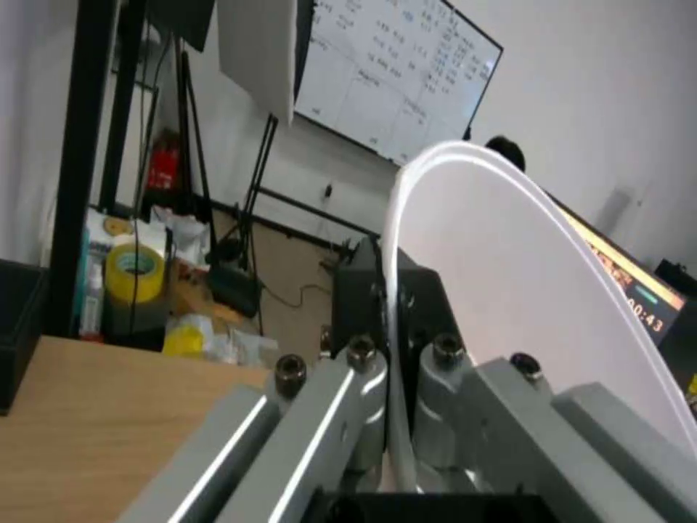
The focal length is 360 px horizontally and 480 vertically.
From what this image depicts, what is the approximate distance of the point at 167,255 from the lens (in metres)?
1.13

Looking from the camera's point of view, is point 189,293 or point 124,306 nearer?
point 124,306

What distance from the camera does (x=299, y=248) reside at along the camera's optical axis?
311.7 cm

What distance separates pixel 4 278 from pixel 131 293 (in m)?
0.34

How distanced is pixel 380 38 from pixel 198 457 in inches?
105.98

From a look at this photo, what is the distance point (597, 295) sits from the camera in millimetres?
222

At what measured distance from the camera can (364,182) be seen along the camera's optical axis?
3082 millimetres

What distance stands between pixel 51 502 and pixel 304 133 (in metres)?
2.51

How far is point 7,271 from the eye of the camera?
477 millimetres

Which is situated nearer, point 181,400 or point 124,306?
point 181,400

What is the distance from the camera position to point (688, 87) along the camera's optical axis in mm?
3608

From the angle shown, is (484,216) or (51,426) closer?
(484,216)

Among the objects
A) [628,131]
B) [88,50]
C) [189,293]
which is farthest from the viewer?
[628,131]

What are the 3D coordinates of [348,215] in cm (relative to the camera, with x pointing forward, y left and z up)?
(317.7, -0.9, 31.6)

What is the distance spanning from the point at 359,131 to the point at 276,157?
655 mm

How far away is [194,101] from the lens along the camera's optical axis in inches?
87.55

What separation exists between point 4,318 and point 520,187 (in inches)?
22.72

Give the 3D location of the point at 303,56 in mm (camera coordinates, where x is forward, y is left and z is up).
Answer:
(1566, 200, 688)

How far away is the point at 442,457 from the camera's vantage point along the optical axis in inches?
3.85

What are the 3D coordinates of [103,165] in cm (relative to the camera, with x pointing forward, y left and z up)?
(106.7, 74.9, 22.2)

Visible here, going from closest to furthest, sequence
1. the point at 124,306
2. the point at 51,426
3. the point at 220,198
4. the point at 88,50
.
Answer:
1. the point at 51,426
2. the point at 88,50
3. the point at 124,306
4. the point at 220,198

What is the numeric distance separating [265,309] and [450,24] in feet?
6.71

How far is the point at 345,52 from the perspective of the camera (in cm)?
243.2
